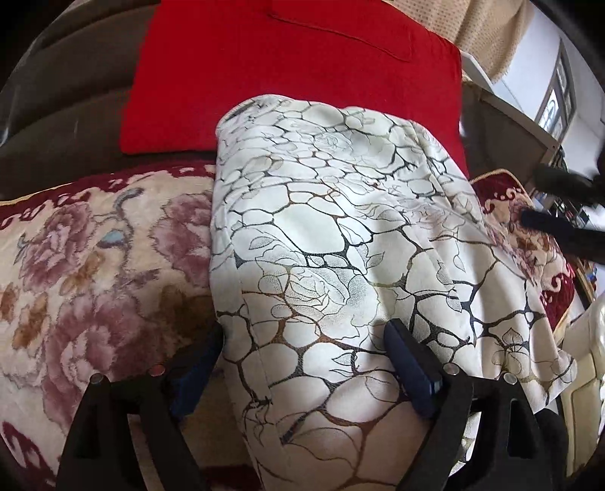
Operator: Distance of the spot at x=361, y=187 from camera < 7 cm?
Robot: Nope
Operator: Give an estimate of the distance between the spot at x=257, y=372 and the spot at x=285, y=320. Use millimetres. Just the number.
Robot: 26
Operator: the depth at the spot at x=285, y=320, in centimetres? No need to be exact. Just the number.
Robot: 10
